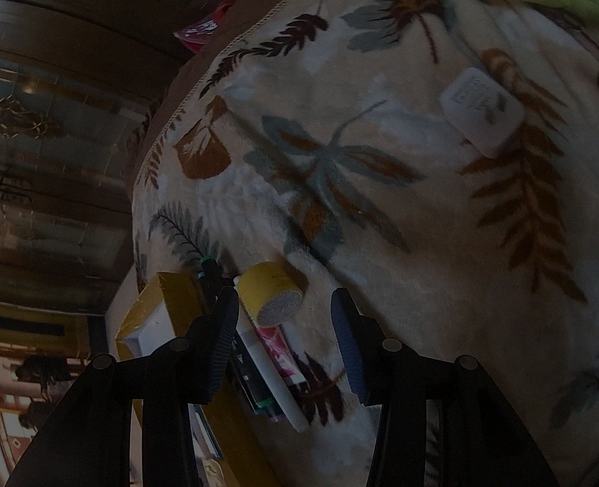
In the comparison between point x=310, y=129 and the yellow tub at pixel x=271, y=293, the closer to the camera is the yellow tub at pixel x=271, y=293.
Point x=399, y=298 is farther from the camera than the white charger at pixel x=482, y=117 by 4 centimetres.
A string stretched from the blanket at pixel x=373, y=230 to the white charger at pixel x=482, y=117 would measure 10 centimetres.
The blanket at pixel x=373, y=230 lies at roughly 17 centimetres from the camera.
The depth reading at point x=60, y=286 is 146 centimetres.
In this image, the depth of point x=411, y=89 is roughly 15 centimetres.
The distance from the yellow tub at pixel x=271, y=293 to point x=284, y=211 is 7 centimetres.
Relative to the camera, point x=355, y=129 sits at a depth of 18 centimetres.
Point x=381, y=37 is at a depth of 17 centimetres.
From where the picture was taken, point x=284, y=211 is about 20 centimetres away.
